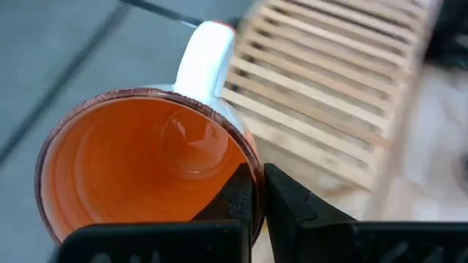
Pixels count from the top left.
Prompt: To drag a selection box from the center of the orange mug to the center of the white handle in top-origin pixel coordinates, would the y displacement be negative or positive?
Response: negative

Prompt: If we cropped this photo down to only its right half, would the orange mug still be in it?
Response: no

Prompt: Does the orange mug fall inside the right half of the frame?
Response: no

